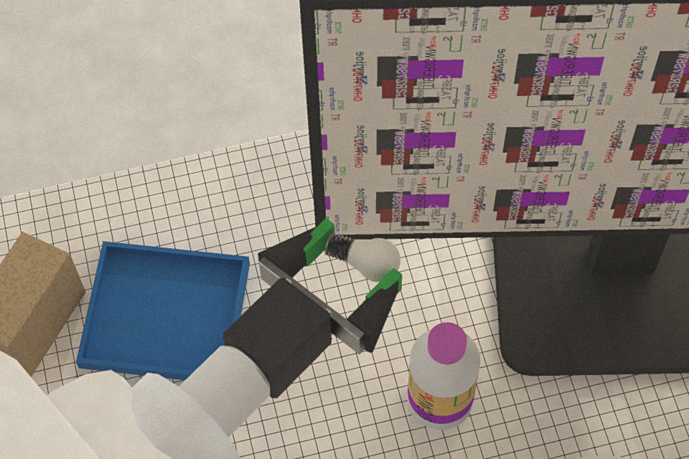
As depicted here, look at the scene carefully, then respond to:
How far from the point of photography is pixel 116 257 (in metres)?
1.294

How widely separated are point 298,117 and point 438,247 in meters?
1.033

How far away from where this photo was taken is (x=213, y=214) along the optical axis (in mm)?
1316

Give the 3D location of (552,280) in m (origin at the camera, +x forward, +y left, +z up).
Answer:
(1.270, -0.181, -0.044)

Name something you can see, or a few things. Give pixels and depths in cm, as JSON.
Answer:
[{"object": "box", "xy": [35, 298], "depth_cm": 119.4}, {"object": "tray", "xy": [160, 309], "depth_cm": 127.1}]

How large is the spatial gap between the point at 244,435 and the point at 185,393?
0.360 meters

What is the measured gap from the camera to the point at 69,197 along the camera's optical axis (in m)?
1.326

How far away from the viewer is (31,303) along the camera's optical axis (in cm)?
119.3

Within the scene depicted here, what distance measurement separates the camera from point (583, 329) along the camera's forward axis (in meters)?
1.249

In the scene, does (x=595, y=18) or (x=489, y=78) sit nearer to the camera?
(x=595, y=18)

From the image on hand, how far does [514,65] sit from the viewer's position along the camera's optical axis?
3.153 ft

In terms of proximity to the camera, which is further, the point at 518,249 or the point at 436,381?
the point at 518,249

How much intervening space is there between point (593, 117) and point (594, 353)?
0.288m

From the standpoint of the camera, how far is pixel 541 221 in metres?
1.160

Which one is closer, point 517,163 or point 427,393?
point 517,163

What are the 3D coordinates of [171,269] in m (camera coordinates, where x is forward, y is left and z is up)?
(1.288, 0.152, -0.035)

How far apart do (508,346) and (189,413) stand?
446 mm

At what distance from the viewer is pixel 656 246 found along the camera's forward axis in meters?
1.225
